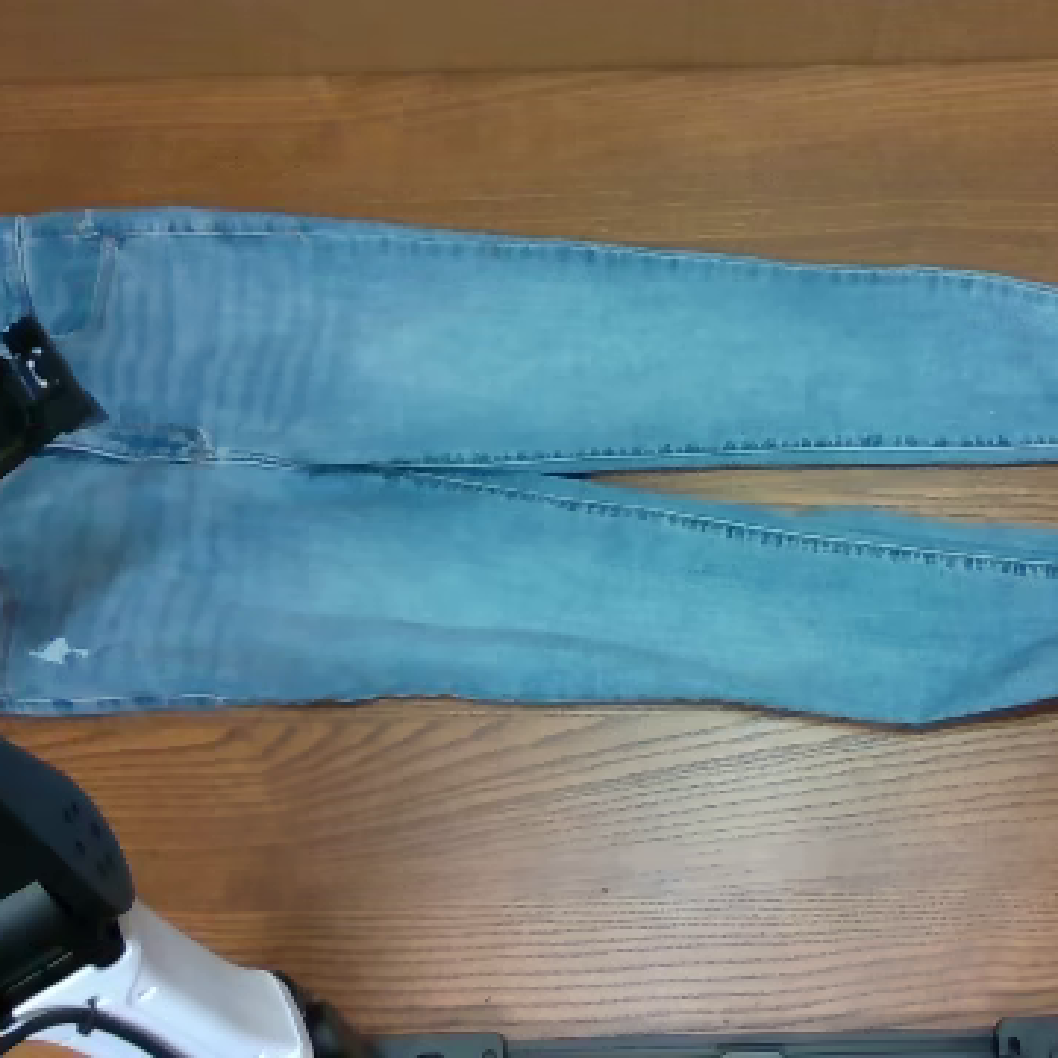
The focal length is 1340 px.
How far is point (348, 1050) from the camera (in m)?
0.705
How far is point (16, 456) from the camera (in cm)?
69.6
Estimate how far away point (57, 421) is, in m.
0.698
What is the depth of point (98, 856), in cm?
49.5
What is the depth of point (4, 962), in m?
0.471
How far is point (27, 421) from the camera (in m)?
0.678
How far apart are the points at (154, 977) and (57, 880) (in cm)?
10.7
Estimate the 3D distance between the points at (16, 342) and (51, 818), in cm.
34.1
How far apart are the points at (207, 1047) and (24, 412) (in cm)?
32.4
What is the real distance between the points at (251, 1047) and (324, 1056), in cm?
6.8
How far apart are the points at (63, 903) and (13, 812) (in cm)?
5.0
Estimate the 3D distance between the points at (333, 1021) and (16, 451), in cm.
34.0
